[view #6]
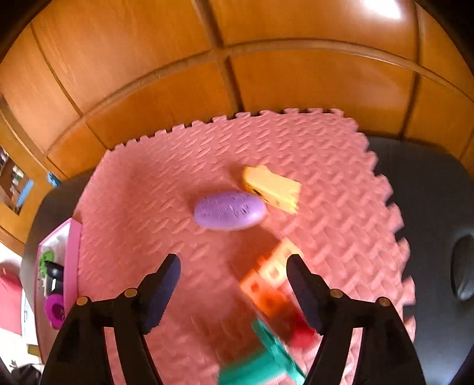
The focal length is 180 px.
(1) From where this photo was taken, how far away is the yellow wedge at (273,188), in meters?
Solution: 0.181
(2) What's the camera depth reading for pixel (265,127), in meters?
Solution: 0.277
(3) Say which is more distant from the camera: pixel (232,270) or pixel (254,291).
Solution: pixel (232,270)
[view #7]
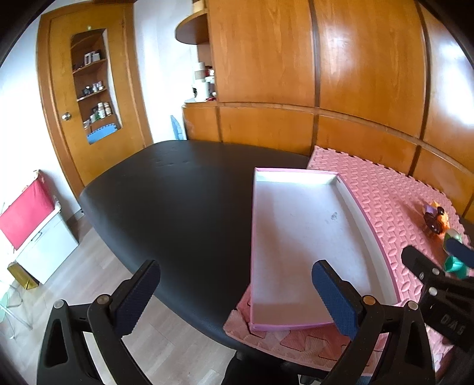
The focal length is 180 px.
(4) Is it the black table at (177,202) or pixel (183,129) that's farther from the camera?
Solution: pixel (183,129)
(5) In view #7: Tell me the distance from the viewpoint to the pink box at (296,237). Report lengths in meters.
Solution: 0.260
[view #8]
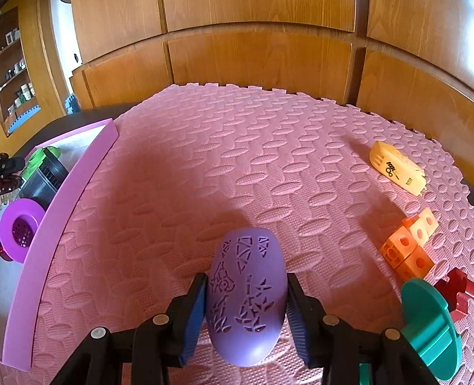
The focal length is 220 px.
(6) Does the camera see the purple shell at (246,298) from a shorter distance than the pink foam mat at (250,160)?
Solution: Yes
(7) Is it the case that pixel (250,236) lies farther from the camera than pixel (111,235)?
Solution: No
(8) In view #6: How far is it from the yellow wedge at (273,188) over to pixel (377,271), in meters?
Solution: 0.141
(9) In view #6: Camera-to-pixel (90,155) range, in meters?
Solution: 0.428
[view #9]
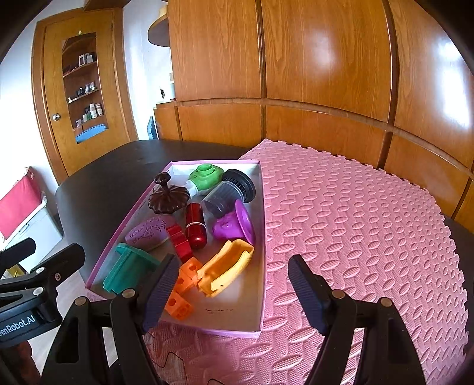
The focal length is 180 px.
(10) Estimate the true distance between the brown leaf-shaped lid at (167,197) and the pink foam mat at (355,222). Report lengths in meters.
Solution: 0.293
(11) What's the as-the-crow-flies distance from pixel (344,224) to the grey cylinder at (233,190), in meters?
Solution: 0.178
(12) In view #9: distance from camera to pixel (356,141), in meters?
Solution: 0.400
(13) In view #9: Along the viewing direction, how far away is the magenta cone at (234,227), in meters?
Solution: 0.198
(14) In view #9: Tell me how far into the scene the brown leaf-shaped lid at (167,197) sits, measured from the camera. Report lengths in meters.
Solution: 0.249
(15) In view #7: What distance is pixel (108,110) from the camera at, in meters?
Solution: 1.804
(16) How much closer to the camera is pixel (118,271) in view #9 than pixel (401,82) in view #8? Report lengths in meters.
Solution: 0.096
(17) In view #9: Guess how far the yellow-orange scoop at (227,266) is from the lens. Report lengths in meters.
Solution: 0.179
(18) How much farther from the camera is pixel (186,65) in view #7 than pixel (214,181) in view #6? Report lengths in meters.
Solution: 0.802
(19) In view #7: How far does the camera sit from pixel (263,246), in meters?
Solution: 0.252
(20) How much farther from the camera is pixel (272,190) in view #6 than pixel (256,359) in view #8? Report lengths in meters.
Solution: 0.102
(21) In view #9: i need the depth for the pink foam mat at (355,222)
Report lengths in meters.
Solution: 0.245
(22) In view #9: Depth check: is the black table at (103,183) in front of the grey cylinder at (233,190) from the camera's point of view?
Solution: No
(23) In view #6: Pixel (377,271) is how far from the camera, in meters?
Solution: 0.132
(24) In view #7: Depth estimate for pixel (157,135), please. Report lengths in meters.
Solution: 1.671
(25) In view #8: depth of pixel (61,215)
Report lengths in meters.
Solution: 0.146
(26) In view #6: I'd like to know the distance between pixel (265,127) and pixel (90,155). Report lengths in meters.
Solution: 0.527
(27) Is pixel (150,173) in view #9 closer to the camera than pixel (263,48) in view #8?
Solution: No
